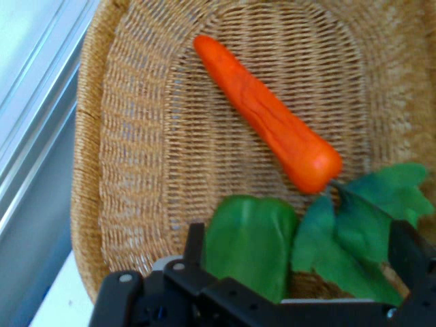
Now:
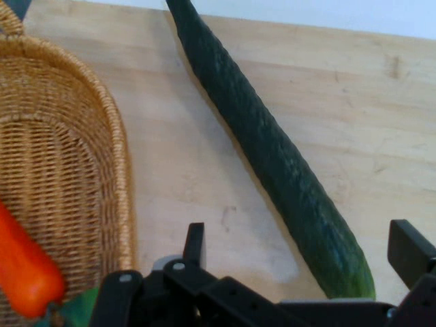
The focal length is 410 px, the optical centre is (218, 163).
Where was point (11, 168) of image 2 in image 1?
[262, 51]
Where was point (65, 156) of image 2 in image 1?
[321, 39]
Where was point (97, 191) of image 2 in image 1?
[363, 76]
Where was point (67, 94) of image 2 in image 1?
out of view
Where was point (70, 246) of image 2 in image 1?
[333, 131]
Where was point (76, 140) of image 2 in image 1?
[335, 22]
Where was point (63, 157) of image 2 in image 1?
[320, 40]
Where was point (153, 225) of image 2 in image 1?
hidden
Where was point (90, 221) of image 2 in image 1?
[356, 106]
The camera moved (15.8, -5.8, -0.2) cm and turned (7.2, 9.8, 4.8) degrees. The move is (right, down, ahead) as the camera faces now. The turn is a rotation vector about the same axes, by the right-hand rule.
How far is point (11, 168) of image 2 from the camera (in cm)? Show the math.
Match in image 1: (262, 51)
Lens distortion: small
Corrected for the turn = (262, 51) rotated by (-7.2, -9.8, -4.8) degrees = (184, 105)
Shift in x = 184 - 11 = 173 px
Pixels from centre = 184 - 218 = -34 px
Depth = (focal length · move right - pixels from centre · move ahead) / shift = (410 · 15.8 - (-34) · (-0.2)) / 173 = (6478 - 6.8) / 173 = 6471.2 / 173 = 37.4 cm
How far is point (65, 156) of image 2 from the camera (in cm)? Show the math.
Match in image 1: (321, 39)
Lens distortion: small
Corrected for the turn = (321, 39) rotated by (-7.2, -9.8, -4.8) degrees = (239, 91)
Shift in x = 239 - 65 = 174 px
Pixels from centre = 239 - 218 = 21 px
Depth = (focal length · move right - pixels from centre · move ahead) / shift = (410 · 15.8 - 21 · (-0.2)) / 174 = (6478 - (-4.2)) / 174 = 6482.2 / 174 = 37.3 cm
